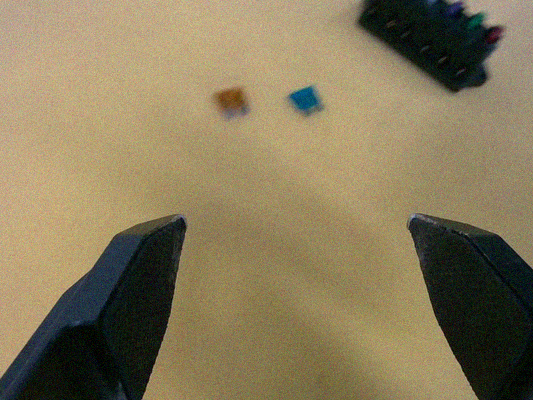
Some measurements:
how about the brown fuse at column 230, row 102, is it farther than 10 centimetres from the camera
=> yes
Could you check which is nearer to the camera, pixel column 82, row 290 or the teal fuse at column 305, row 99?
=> Pixel column 82, row 290 sits closer.
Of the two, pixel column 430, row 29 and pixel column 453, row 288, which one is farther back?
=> Pixel column 430, row 29, I'd say.
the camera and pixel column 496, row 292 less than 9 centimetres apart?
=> yes
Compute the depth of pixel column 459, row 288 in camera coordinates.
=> I'd say 7.7 centimetres.
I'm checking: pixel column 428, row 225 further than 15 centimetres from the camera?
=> no
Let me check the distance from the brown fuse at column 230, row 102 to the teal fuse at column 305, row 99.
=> Looks like 4.8 centimetres.
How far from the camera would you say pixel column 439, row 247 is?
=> Somewhere near 8.6 centimetres.
